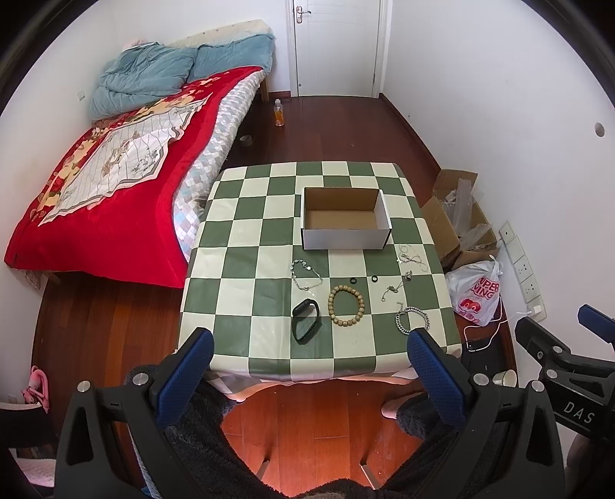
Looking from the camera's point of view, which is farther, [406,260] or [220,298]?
[406,260]

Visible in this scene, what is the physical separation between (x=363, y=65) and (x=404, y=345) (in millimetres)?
2537

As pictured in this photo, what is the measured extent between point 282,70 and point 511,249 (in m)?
2.41

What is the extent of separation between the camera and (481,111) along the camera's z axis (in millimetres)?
741

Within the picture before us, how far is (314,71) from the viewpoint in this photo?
1.82m

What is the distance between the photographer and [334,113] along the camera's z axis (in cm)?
181.6

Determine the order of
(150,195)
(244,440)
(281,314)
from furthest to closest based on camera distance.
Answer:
(244,440) → (150,195) → (281,314)

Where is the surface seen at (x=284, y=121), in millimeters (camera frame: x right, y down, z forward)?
(-202, -1127, 1677)

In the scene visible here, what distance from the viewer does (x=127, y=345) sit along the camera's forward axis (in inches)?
31.37

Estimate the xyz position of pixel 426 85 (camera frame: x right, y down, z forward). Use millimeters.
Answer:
(822, -1222, 1158)

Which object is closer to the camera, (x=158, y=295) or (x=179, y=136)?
(x=179, y=136)

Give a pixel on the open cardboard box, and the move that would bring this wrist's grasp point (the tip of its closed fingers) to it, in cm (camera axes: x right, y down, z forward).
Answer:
(344, 218), offset (8.6, -13.3, 42.2)

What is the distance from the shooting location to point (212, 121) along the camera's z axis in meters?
0.83

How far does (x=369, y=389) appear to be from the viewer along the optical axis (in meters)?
0.73

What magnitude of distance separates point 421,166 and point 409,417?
1495 mm

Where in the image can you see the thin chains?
(411, 256)

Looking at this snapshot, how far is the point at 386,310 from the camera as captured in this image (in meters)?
0.43

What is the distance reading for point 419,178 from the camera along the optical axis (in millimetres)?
1326

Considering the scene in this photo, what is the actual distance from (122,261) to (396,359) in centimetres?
88.2
